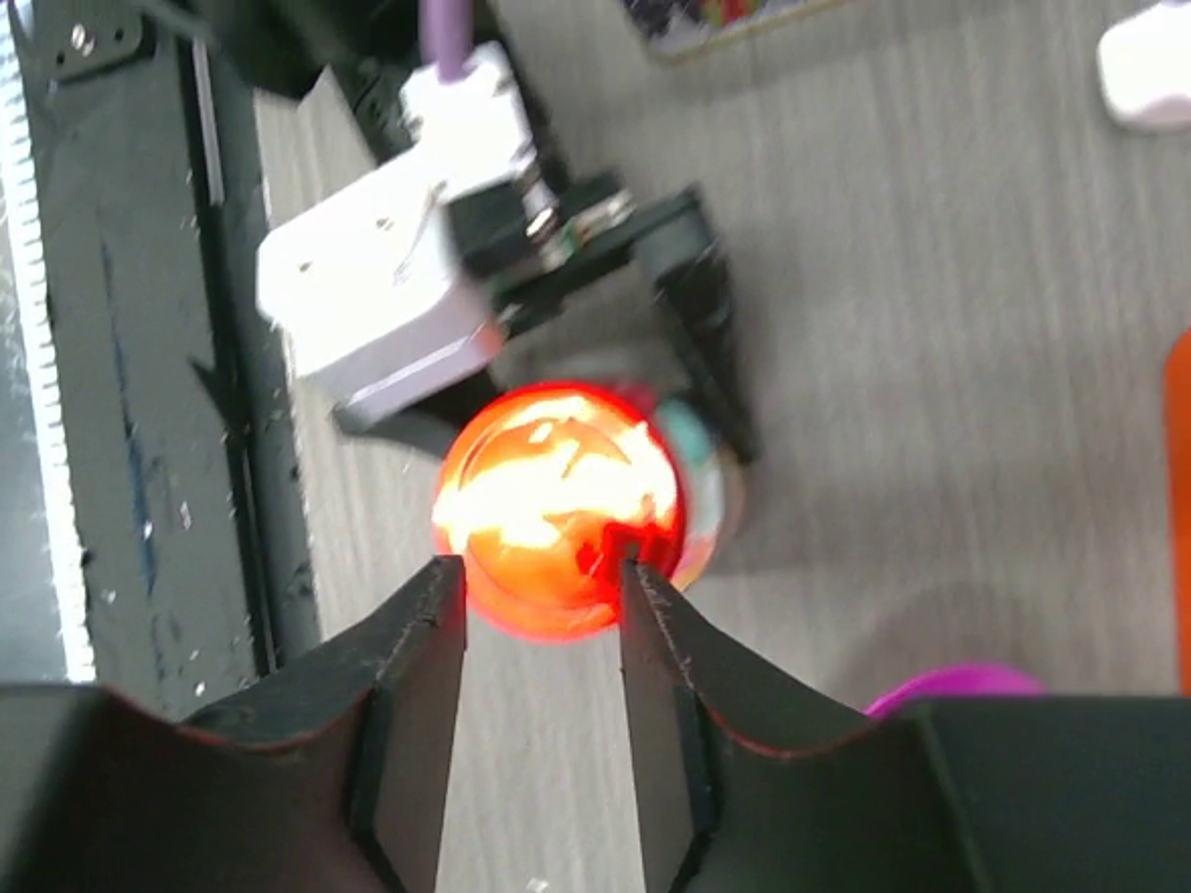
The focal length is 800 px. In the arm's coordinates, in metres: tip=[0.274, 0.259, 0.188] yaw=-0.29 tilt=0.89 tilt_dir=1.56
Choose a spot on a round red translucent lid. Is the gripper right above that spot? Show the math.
Round red translucent lid: at (558, 484)
Going straight down, the gripper lands at: (686, 518)
Offset right in the picture ≈ -0.009 m
Offset up in the picture ≈ 0.017 m
Picture right, in the arm's axes = (cos(yaw), sin(yaw)) = (cos(-0.29), sin(-0.29)) = (0.958, -0.286)
Picture up, in the arm's axes = (-sin(yaw), cos(yaw)) = (0.286, 0.958)
Move = offset right · picture right + offset up · picture up = -0.009 · (0.958, -0.286) + 0.017 · (0.286, 0.958) = (-0.004, 0.019) m
Goal = tip + move = (0.274, 0.259) + (-0.004, 0.019) = (0.270, 0.278) m
Length of the move = √((-0.004)² + 0.019²) = 0.019 m
Lined up (within 0.02 m)? 0.019 < 0.02, so yes
